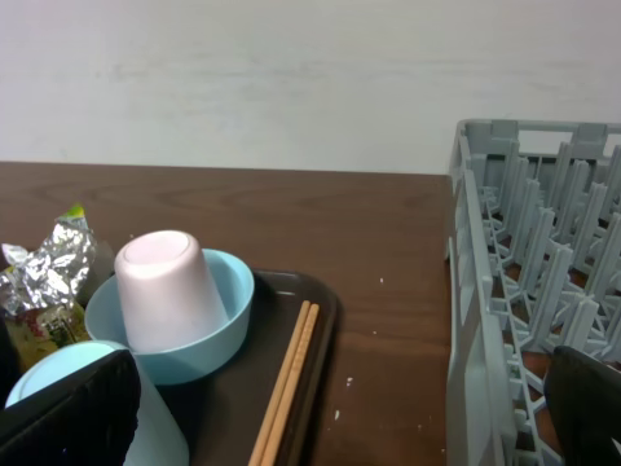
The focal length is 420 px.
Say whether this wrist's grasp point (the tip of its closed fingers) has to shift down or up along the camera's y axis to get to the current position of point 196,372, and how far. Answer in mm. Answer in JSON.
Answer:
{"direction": "down", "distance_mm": 62}

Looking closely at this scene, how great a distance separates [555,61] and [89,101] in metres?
0.65

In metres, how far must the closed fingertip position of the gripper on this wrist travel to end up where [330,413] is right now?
0.20

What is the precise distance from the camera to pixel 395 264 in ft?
1.37

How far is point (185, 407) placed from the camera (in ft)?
0.95

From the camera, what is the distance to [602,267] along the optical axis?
0.32 meters

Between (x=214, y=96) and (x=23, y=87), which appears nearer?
(x=214, y=96)

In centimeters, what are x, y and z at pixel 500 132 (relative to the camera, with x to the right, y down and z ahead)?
(22.4, -11.8, 48.1)

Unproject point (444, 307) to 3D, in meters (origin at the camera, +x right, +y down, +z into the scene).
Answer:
(0.117, 0.065, 0.361)

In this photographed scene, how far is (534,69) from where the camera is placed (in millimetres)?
497

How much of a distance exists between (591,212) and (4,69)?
811 millimetres

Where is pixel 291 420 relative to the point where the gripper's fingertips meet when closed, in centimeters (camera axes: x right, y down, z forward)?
(-1.6, 8.4, 17.3)

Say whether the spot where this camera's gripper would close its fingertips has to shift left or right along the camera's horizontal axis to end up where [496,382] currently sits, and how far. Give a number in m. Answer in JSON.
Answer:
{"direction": "right", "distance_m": 0.072}

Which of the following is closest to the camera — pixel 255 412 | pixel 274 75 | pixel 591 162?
pixel 255 412

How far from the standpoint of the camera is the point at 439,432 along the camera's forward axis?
0.26 meters

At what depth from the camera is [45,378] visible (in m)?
0.21

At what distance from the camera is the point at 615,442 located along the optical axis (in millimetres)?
72

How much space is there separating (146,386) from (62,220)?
21.3cm

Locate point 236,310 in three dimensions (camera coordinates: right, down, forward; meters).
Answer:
(-0.058, 0.061, 0.334)

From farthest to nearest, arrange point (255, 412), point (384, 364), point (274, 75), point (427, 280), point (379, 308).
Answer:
point (274, 75) → point (427, 280) → point (379, 308) → point (384, 364) → point (255, 412)

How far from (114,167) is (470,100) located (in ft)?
1.80

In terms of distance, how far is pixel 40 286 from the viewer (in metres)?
0.35

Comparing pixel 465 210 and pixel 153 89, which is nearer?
pixel 465 210

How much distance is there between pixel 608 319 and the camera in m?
0.31

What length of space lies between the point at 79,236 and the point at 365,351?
10.07 inches

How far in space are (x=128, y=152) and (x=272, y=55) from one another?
28.9cm

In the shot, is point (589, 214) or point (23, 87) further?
point (23, 87)
